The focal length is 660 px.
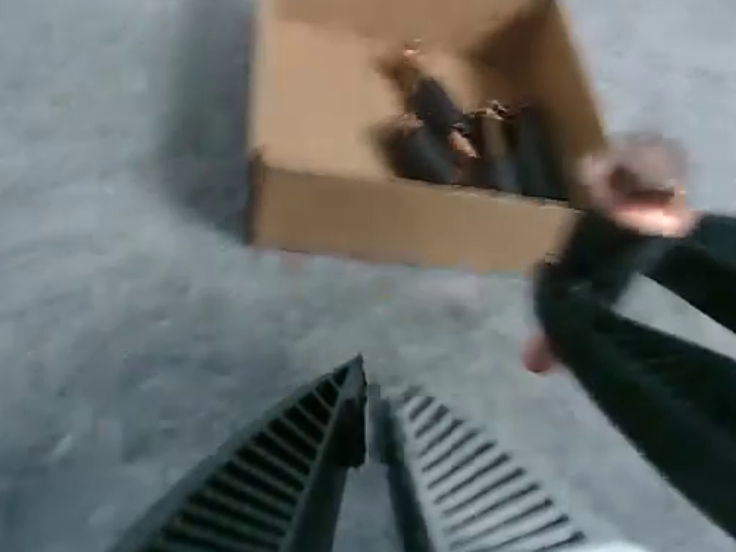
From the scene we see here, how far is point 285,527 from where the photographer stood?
88 mm

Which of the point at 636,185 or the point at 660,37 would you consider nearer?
the point at 636,185

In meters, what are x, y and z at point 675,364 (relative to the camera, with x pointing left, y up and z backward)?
(-0.055, -0.016, -0.116)

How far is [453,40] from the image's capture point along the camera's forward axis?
0.361 meters

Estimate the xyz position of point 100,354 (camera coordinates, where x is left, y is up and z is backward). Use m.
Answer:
(0.090, -0.026, -0.229)

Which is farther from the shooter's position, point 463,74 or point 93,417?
point 463,74

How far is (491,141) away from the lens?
0.318 metres

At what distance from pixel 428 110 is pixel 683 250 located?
0.207m

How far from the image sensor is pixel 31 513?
0.196 meters

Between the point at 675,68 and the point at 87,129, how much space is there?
0.349 m

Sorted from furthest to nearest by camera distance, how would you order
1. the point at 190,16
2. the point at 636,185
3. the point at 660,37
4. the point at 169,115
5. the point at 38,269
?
1. the point at 660,37
2. the point at 190,16
3. the point at 169,115
4. the point at 38,269
5. the point at 636,185

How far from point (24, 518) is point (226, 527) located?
5.49 inches

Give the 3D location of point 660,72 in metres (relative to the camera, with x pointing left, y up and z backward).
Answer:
(-0.185, 0.129, -0.412)

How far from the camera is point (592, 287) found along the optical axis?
0.128m

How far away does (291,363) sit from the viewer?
0.241 meters

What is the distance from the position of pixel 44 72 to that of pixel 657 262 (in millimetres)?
276

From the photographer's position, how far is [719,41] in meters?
0.454

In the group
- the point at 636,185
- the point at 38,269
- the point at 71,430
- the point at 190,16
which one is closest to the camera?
the point at 636,185

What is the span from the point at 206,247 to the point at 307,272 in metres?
0.040

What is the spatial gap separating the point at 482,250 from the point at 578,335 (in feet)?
0.477

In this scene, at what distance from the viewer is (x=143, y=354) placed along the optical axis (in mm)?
232

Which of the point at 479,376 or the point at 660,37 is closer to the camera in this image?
the point at 479,376

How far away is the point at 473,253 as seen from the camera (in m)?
0.270
